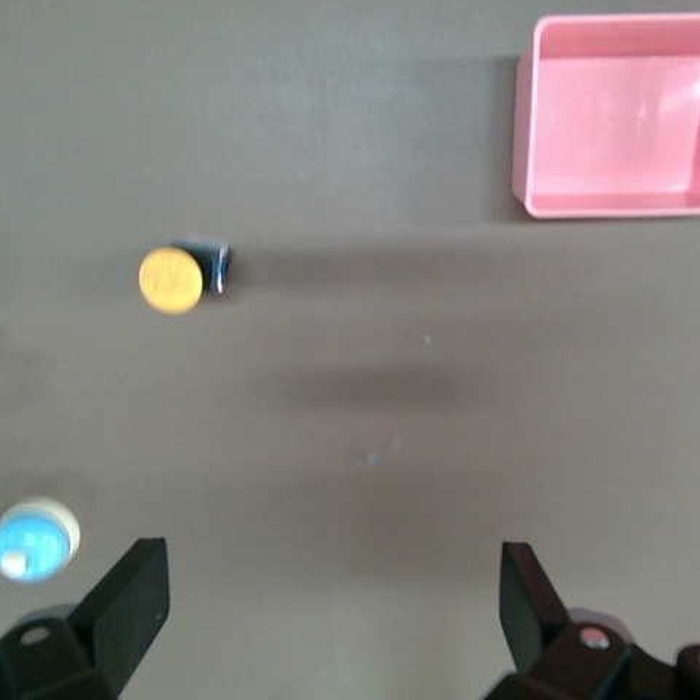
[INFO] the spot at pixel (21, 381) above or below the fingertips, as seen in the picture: above
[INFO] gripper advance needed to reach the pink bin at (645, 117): 25cm
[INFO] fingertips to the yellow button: 24cm
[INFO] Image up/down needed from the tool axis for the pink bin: up
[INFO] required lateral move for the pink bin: right
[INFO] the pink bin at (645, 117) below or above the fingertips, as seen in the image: above
